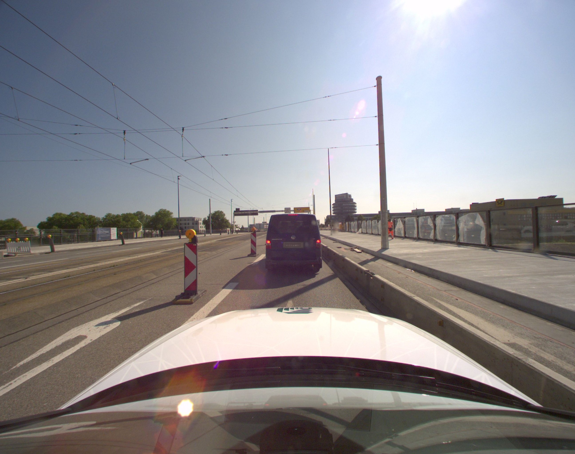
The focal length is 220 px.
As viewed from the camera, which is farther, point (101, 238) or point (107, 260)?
point (101, 238)

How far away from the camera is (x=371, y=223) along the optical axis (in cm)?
2692

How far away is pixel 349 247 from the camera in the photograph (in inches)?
623

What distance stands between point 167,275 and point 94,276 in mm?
1883

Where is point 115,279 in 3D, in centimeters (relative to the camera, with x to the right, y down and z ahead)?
(-468, 142, 573)

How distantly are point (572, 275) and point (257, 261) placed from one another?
30.2ft

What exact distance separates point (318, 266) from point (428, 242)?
10575mm

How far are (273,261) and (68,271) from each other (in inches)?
262

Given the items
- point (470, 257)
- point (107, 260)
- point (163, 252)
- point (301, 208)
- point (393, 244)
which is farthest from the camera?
point (301, 208)

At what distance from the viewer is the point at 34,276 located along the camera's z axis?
21.2ft

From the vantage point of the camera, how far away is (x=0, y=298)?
14.1 feet

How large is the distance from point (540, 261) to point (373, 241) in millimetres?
9714

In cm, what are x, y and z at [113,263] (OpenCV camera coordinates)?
(-699, 147, 846)

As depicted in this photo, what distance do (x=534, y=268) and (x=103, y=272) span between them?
12.6 m

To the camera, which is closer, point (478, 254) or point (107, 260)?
point (478, 254)

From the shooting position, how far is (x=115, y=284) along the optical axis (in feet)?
17.4

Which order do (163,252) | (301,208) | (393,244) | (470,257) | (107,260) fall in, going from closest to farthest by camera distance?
1. (470,257)
2. (107,260)
3. (163,252)
4. (393,244)
5. (301,208)

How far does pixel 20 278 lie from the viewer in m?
6.20

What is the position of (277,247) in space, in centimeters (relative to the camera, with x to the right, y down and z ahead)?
(-45, 66, 678)

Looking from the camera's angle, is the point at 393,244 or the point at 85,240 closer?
the point at 393,244

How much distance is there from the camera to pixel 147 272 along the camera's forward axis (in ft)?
21.9

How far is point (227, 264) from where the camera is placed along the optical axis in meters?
8.83

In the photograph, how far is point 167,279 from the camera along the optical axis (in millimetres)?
6328
